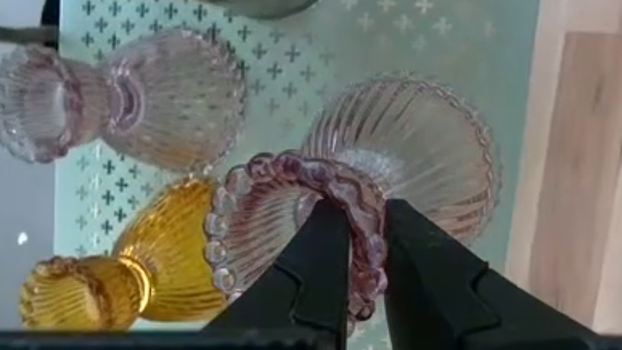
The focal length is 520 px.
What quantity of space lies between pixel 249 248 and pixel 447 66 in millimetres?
125

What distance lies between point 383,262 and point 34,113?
5.33 inches

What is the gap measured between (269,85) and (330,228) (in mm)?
155

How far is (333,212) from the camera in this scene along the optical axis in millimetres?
98

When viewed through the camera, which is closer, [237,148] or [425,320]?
[425,320]

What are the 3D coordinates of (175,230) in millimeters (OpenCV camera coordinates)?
(-57, 23, 224)

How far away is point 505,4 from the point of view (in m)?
0.198

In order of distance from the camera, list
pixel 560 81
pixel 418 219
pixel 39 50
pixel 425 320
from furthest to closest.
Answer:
1. pixel 560 81
2. pixel 39 50
3. pixel 418 219
4. pixel 425 320

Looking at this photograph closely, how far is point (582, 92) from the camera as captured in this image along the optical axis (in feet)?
1.077

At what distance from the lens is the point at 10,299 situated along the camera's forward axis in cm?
169.5

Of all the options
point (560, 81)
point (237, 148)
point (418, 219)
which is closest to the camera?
point (418, 219)

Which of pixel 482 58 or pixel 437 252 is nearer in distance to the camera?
pixel 437 252

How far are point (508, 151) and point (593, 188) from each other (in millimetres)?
168

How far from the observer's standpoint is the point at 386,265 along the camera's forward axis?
0.296ft

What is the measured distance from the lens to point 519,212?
0.352 metres

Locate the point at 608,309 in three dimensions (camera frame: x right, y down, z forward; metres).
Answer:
(0.194, 0.087, 0.341)

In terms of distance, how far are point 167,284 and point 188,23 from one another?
122 millimetres

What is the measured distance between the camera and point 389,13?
0.699 ft

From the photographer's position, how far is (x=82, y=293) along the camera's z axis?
0.178 meters

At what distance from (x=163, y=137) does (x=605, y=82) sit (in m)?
0.273

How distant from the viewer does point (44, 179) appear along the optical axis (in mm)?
1581

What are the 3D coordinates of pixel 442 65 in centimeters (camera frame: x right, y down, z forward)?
(5.4, -4.5, 20.9)

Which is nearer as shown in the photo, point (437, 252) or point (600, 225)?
point (437, 252)
